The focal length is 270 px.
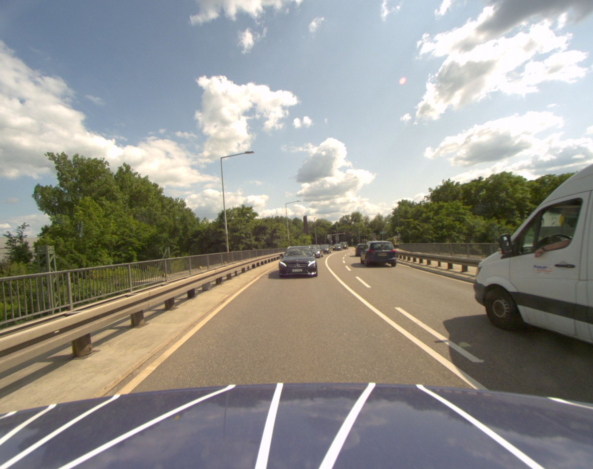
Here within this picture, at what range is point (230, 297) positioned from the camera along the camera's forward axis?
333 inches

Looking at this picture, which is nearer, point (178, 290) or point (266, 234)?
point (178, 290)

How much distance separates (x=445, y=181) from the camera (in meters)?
74.3

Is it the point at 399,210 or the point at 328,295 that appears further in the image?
the point at 399,210

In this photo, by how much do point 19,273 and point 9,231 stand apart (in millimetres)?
23149

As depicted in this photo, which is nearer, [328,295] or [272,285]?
[328,295]

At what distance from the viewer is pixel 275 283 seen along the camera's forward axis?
11851mm

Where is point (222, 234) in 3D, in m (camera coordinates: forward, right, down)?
(45.10, -12.65, 0.12)

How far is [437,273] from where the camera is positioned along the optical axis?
1341 centimetres

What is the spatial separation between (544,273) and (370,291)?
5658mm

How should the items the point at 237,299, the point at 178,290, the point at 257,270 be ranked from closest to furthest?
1. the point at 178,290
2. the point at 237,299
3. the point at 257,270

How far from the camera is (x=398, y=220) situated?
71773mm

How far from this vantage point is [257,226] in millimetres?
44395

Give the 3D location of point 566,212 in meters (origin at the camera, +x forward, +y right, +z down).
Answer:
(3.76, 3.47, -0.27)

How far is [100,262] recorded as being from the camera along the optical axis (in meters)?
39.5

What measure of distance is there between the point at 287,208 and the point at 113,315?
4277 centimetres

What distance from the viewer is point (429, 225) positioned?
53054 mm

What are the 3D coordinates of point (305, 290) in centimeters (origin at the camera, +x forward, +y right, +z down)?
(982, 28, 204)

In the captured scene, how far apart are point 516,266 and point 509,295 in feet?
1.57

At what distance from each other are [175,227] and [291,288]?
1931 inches

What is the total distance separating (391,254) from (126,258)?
46.2m

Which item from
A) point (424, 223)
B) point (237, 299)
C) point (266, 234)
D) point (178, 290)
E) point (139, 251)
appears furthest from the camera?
point (424, 223)

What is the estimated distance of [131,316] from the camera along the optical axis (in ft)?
14.1
